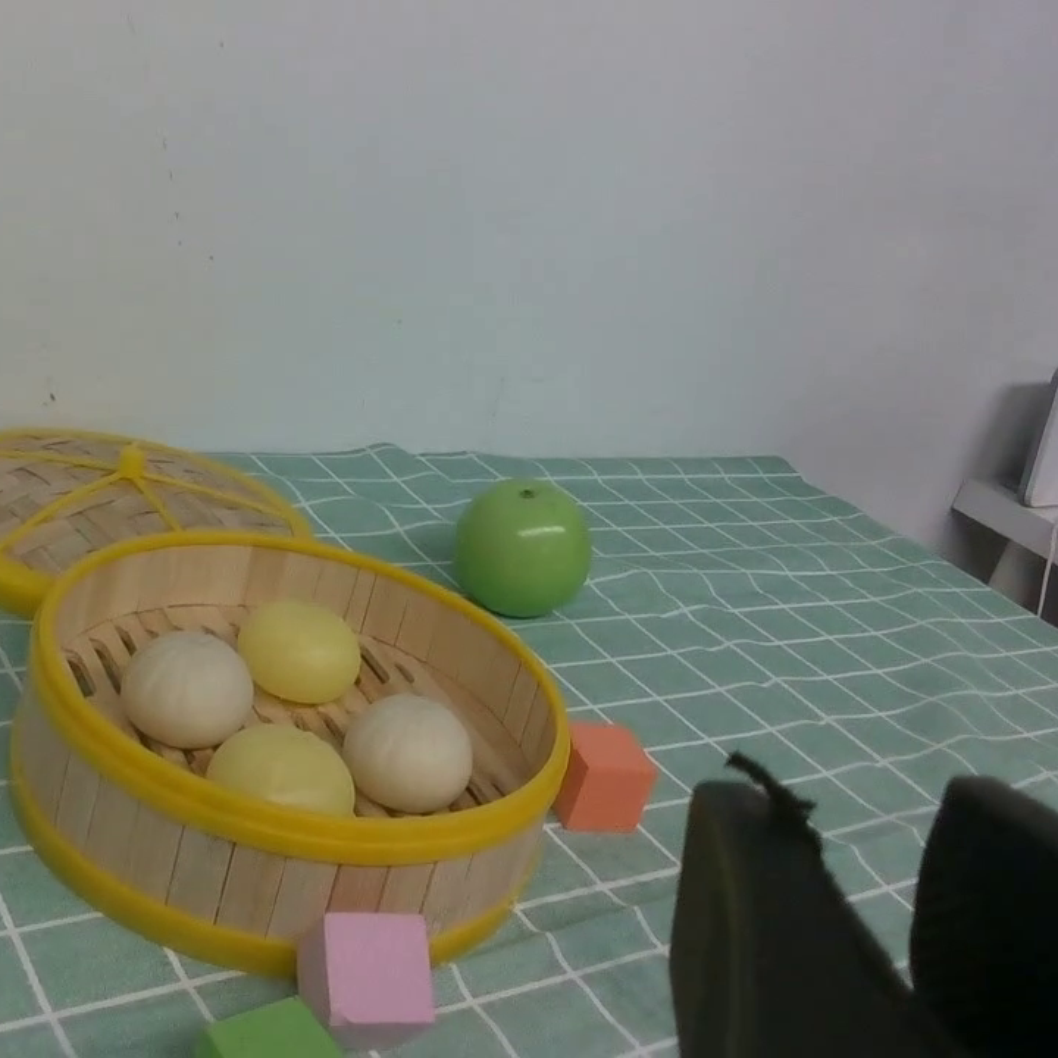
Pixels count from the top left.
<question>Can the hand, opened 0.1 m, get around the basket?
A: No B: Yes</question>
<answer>A</answer>
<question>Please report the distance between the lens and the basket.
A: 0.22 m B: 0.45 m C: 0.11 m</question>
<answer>B</answer>
